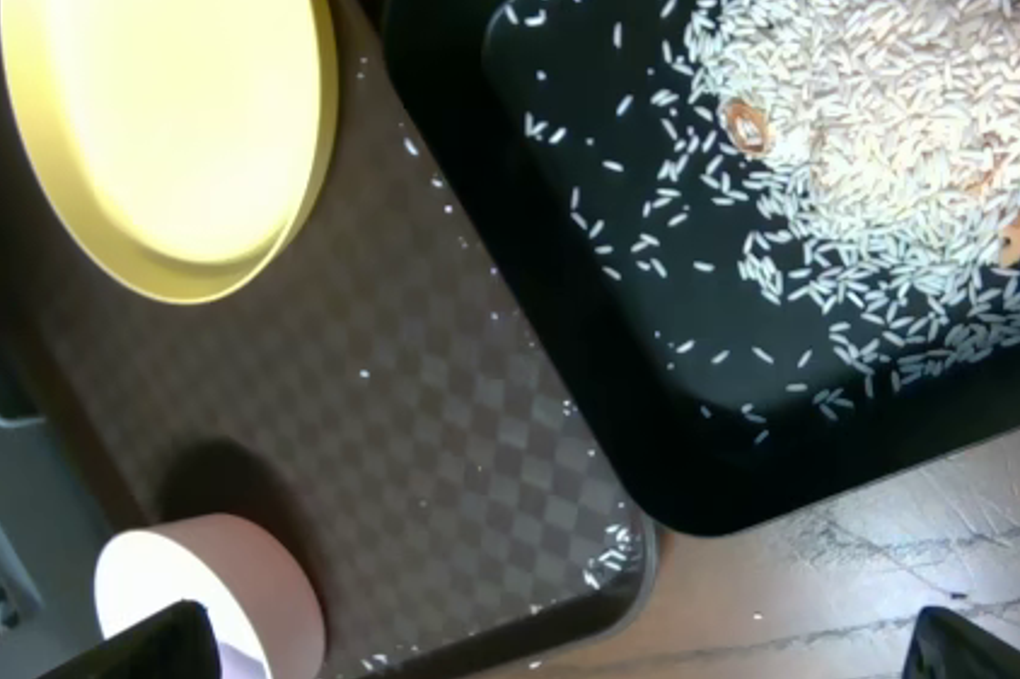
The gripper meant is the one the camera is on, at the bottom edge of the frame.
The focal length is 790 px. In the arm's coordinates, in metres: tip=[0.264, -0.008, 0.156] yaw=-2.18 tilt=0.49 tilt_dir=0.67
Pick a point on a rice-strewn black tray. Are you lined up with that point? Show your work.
Rice-strewn black tray: pixel (711, 482)
Going straight down, the gripper lands at: (802, 361)
Error right in the image ~ -0.023 m
Error up in the image ~ -0.039 m
Image right, in the arm's axes = (cos(yaw), sin(yaw)) = (cos(-2.18), sin(-2.18)) = (-0.572, -0.820)
Image up, in the arm's axes = (-sin(yaw), cos(yaw)) = (0.820, -0.572)
Move = error right * image right + error up * image up = -0.023 * (-0.572, -0.820) + (-0.039) * (0.820, -0.572) = (-0.019, 0.041) m
New position = tip + move = (0.264, -0.008) + (-0.019, 0.041) = (0.245, 0.033) m
Length of the move = sqrt((-0.019)**2 + 0.041**2) = 0.045 m
Lined up (within 0.02 m)? 0.045 >= 0.02, so no
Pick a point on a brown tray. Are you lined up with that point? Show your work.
Brown tray: pixel (421, 472)
Going straight down, the gripper lands at: (802, 361)
Error right in the image ~ -0.145 m
Error up in the image ~ -0.065 m
Image right, in the arm's axes = (cos(yaw), sin(yaw)) = (cos(-2.18), sin(-2.18)) = (-0.572, -0.820)
Image up, in the arm's axes = (-sin(yaw), cos(yaw)) = (0.820, -0.572)
Move = error right * image right + error up * image up = -0.145 * (-0.572, -0.820) + (-0.065) * (0.820, -0.572) = (0.030, 0.156) m
New position = tip + move = (0.264, -0.008) + (0.030, 0.156) = (0.294, 0.148) m
Length of the move = sqrt(0.030**2 + 0.156**2) = 0.159 m
Lined up (within 0.02 m)? 0.159 >= 0.02, so no
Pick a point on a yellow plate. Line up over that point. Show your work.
Yellow plate: pixel (167, 51)
Going straight down, the gripper lands at: (802, 361)
Error right in the image ~ -0.260 m
Error up in the image ~ 0.099 m
Image right, in the arm's axes = (cos(yaw), sin(yaw)) = (cos(-2.18), sin(-2.18)) = (-0.572, -0.820)
Image up, in the arm's axes = (-sin(yaw), cos(yaw)) = (0.820, -0.572)
Move = error right * image right + error up * image up = -0.260 * (-0.572, -0.820) + 0.099 * (0.820, -0.572) = (0.230, 0.157) m
New position = tip + move = (0.264, -0.008) + (0.230, 0.157) = (0.494, 0.149) m
Length of the move = sqrt(0.230**2 + 0.157**2) = 0.278 m
Already lined up (within 0.02 m)? 0.278 >= 0.02, so no
